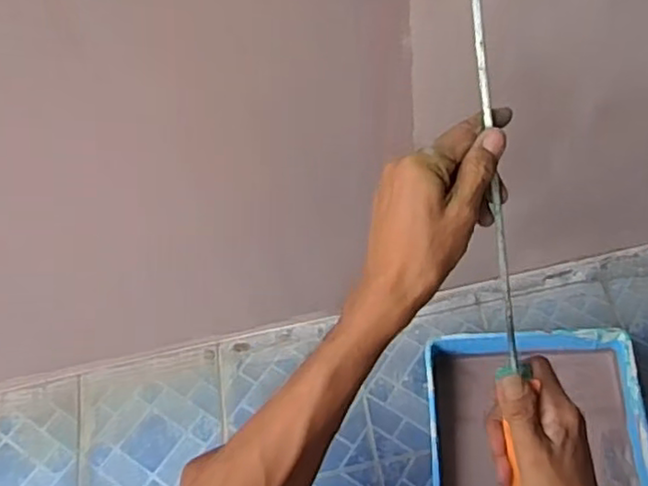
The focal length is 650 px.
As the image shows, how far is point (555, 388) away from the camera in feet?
1.487

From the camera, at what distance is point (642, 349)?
2.995ft

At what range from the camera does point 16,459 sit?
3.165 feet

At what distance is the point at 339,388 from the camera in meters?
0.380

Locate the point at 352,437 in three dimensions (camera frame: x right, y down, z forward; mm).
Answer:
(46, 275, 912)

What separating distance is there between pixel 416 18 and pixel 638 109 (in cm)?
29.9

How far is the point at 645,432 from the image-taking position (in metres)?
0.788

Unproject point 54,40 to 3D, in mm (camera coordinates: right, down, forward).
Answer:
(-206, -157, 553)

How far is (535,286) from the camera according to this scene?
990mm

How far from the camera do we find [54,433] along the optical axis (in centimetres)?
98.4

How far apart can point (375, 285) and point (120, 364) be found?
2.390ft

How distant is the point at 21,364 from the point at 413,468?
1.768ft

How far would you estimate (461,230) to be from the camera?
390mm

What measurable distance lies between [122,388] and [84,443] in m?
0.088

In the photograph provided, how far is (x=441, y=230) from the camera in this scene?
15.21 inches

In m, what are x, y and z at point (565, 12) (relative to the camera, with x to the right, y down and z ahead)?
(0.224, -0.209, 0.580)

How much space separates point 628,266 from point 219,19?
75.0 centimetres
